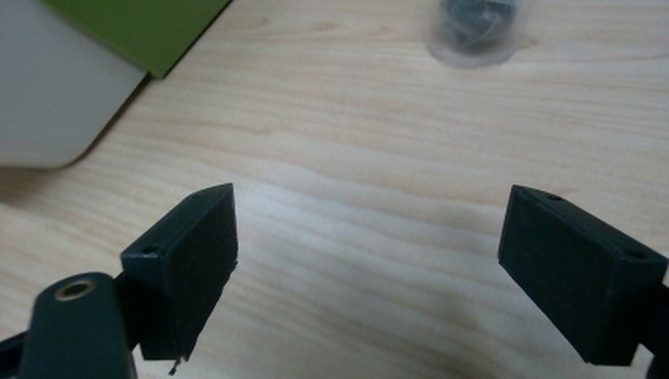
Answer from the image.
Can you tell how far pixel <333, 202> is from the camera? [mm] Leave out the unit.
147

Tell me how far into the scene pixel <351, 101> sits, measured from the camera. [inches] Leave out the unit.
7

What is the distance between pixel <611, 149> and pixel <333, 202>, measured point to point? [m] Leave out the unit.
0.12

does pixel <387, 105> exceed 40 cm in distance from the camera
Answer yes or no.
No

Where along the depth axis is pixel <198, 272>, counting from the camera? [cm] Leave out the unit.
7

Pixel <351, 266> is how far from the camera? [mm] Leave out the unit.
131

